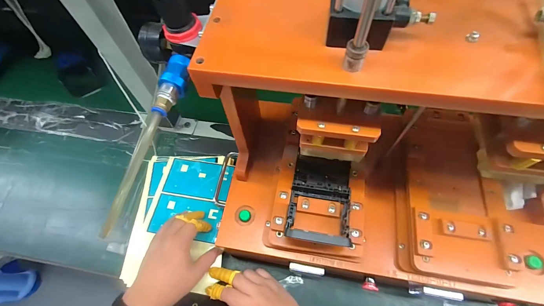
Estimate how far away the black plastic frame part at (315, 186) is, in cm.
33.9
